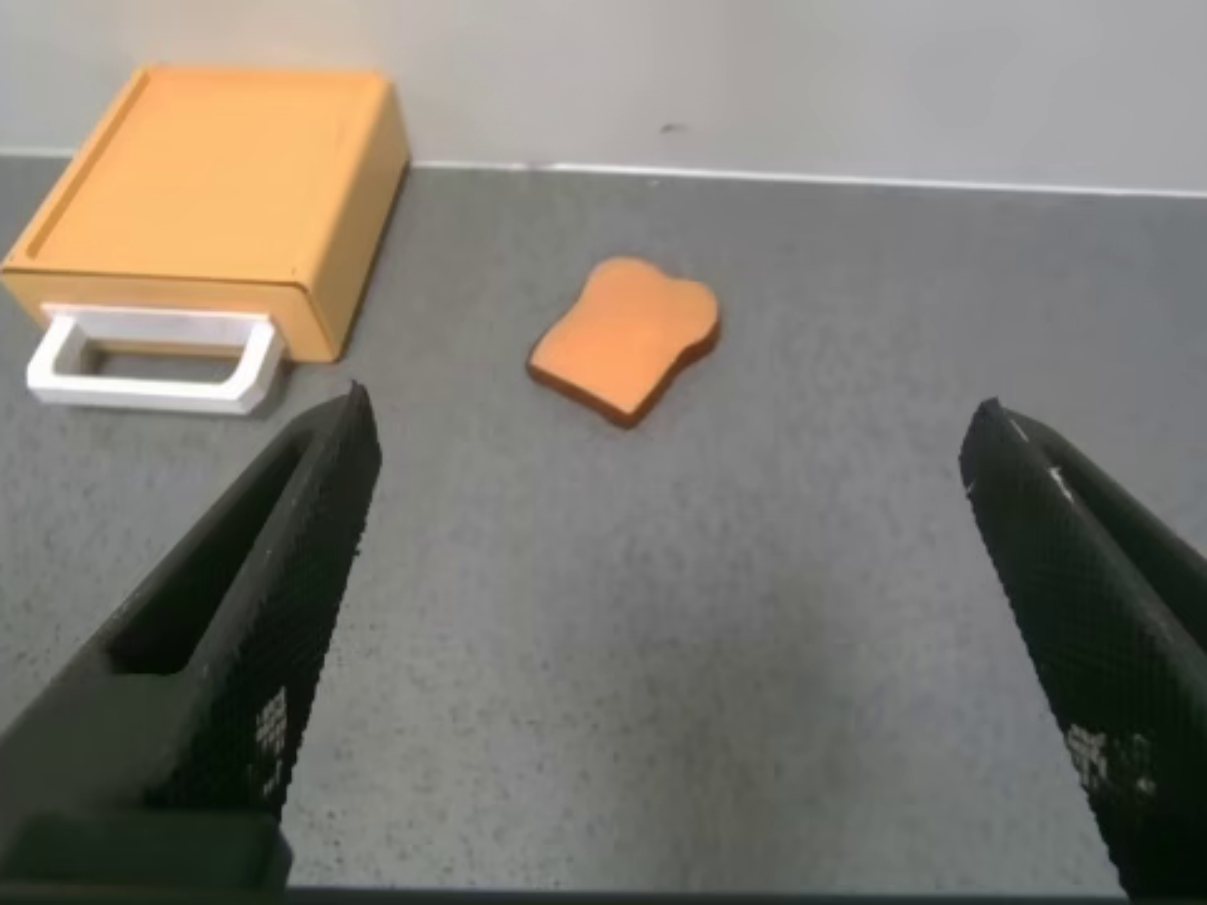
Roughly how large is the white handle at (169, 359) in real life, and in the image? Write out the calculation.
Physical size ≈ 15.2 cm
Endpoints: (35, 351), (276, 366)
Size in pixels = sqrt((276 - 35)^2 + (366 - 351)^2) = 241 px
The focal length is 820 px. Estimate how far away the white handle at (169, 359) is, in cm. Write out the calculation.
Depth = focal length * physical size / size in pixels = 820 * 15.2 / 241 = 51.7 cm
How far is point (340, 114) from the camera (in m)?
0.57
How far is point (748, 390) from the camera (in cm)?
52.3
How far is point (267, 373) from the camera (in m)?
0.50
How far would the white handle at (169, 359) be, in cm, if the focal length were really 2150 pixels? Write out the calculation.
Depth = focal length * physical size / size in pixels = 2150 * 15.2 / 241 = 135.6 cm
